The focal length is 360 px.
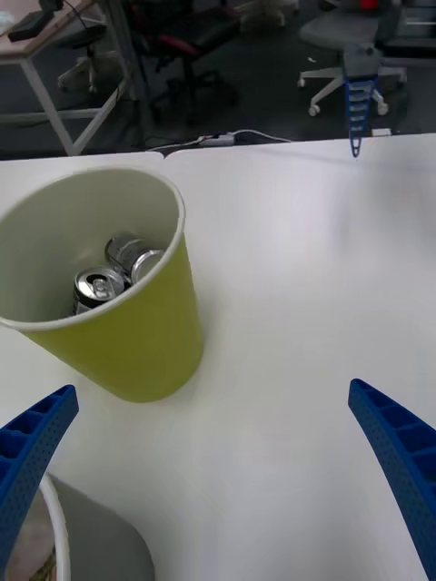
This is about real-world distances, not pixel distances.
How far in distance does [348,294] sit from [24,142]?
10.210 ft

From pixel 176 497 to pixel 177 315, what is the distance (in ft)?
0.67

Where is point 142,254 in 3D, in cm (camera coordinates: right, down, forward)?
(-8.7, -4.4, 41.9)

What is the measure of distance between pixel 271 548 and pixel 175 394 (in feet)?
0.65

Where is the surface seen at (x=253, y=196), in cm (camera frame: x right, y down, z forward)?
(7.0, -18.1, 67.4)

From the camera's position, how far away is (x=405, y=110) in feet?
7.31

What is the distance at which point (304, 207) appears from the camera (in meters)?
0.63

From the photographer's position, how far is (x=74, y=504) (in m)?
0.24

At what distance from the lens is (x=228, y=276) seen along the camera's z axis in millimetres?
567

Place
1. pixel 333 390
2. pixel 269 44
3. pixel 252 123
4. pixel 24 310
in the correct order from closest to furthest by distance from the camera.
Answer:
pixel 24 310 → pixel 333 390 → pixel 252 123 → pixel 269 44

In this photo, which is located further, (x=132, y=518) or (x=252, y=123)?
(x=252, y=123)

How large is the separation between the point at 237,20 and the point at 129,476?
2645 millimetres

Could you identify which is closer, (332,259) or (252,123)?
(332,259)

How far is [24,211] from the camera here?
15.08 inches

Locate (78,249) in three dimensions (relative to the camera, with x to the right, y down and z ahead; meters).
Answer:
(-0.172, -0.054, 0.443)

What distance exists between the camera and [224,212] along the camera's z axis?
25.95 inches

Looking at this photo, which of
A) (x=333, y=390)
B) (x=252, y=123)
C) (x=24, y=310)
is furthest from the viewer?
(x=252, y=123)

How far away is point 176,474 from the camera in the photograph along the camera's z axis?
15.91 inches

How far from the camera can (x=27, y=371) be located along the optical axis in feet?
1.70

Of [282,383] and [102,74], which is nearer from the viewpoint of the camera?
[282,383]

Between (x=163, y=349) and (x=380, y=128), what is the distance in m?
2.34

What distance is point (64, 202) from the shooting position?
0.41m

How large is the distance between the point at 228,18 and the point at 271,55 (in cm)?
100.4
